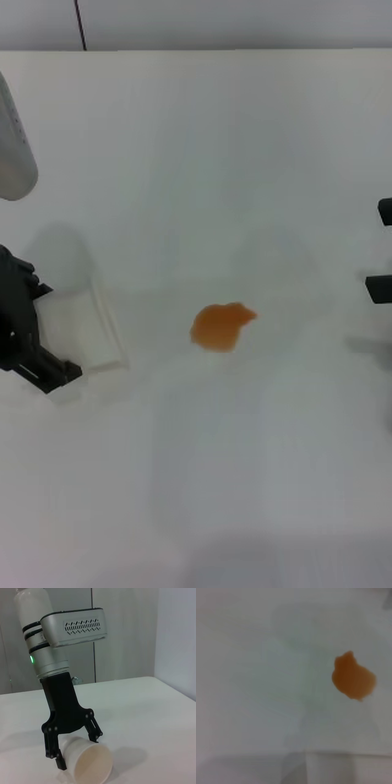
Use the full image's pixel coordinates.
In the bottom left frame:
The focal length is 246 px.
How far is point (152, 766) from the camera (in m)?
0.465
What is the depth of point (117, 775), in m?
0.444
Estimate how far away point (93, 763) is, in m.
0.417
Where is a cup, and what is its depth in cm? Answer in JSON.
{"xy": [86, 760], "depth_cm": 40.9}
